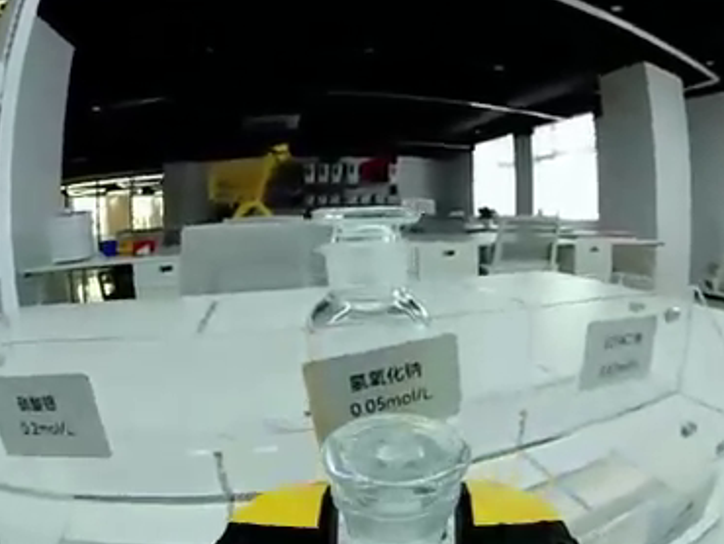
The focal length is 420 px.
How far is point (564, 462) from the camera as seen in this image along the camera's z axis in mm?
129

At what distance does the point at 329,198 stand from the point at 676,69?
4.53 meters

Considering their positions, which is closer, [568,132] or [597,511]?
[597,511]

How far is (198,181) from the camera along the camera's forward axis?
4900 mm

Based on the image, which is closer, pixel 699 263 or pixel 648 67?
pixel 648 67

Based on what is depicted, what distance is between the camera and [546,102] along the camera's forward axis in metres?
4.59

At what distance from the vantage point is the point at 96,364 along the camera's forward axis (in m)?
0.11

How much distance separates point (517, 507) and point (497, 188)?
542.5 centimetres

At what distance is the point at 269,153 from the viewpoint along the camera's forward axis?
2.37 metres

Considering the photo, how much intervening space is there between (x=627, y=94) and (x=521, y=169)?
191.3cm

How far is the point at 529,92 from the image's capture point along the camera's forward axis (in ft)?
14.87

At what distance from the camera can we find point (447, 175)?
5246 mm

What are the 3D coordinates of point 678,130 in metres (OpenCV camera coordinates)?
(3.041, -1.425, 2.990)

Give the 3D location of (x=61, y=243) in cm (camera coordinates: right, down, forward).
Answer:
(-172.9, -17.2, 191.1)

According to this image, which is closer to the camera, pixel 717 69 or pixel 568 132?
pixel 717 69

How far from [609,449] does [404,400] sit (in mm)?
90

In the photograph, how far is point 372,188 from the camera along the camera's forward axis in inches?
213.33

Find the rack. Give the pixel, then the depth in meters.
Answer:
[106, 482], 0.103 meters
